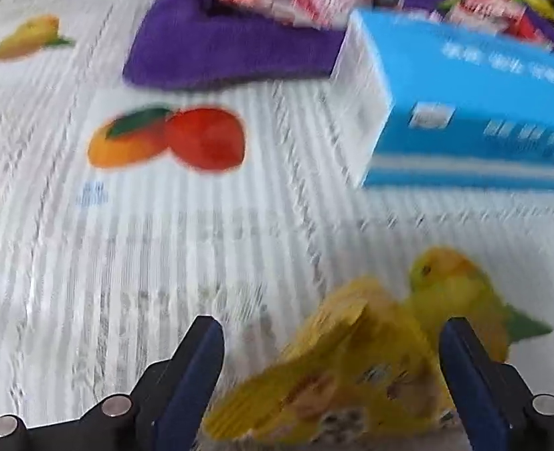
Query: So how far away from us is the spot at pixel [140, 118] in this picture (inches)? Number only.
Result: 8.2
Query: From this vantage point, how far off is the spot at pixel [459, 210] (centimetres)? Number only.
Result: 19.4
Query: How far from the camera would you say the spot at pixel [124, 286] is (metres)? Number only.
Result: 0.154
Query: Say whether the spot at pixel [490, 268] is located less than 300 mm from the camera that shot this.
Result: yep
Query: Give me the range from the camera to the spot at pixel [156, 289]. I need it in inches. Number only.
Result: 6.1
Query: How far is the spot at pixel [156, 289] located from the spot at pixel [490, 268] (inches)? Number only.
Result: 5.8
